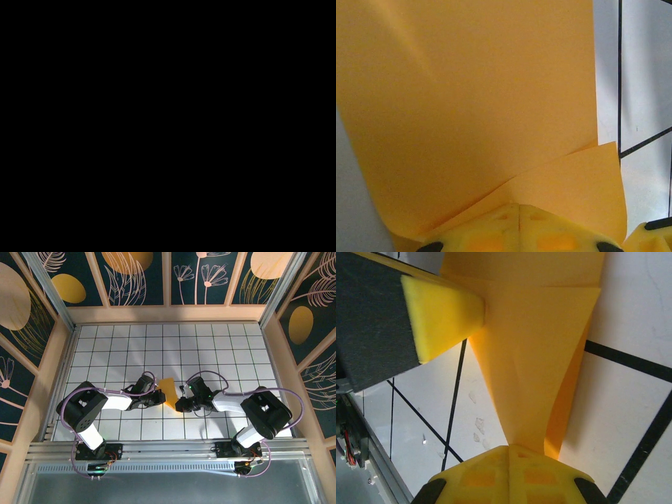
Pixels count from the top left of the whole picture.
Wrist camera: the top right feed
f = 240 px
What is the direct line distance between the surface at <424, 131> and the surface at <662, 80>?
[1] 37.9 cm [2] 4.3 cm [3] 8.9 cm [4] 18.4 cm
4
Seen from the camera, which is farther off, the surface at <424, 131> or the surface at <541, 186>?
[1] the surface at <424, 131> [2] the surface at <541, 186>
2
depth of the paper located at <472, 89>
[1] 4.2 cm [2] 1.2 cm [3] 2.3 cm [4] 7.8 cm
4
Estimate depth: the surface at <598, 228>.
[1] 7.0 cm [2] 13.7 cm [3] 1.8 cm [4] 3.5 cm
2
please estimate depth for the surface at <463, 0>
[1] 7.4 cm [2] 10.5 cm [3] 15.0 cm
1
